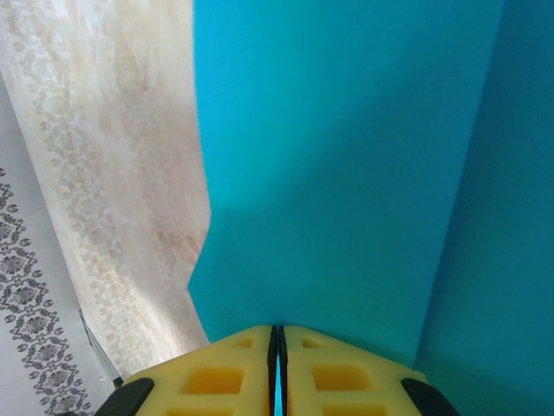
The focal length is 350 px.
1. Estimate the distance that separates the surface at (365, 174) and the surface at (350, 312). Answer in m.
0.031 m.
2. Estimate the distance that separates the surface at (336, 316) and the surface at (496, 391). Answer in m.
0.033 m.
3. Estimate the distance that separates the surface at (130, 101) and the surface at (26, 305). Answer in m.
0.593 m.
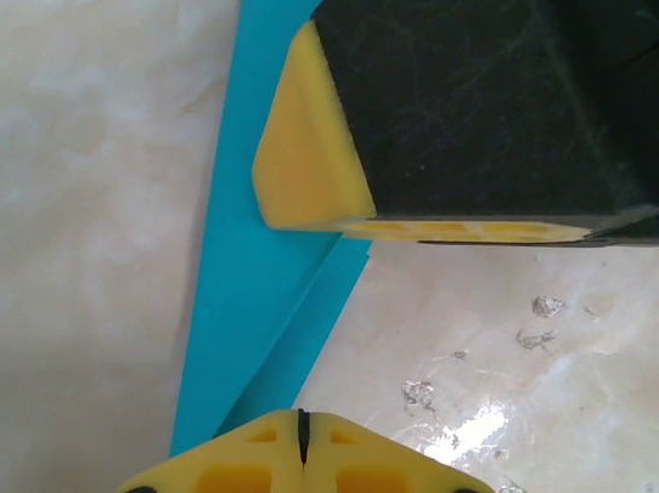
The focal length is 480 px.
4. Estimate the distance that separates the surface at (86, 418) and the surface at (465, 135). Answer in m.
0.104 m.
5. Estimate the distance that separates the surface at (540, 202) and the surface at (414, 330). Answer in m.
0.074 m.
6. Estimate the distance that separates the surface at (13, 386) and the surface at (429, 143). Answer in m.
0.107 m.
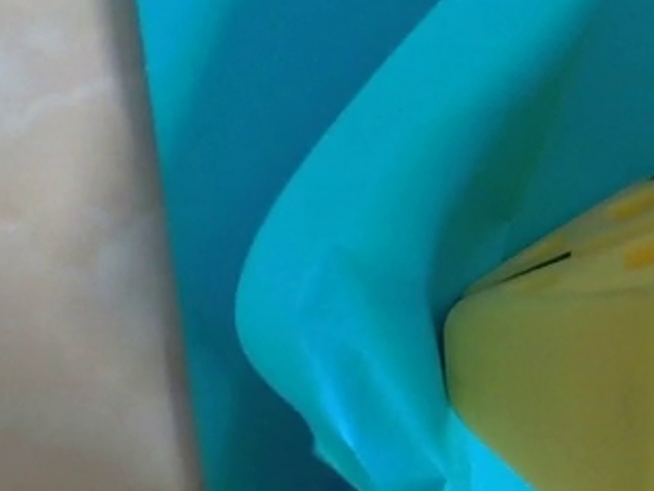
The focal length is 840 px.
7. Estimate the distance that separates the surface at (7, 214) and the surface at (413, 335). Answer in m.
0.049 m.
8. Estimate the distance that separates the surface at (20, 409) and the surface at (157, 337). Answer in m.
0.016 m.
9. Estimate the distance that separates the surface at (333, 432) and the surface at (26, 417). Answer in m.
0.034 m.
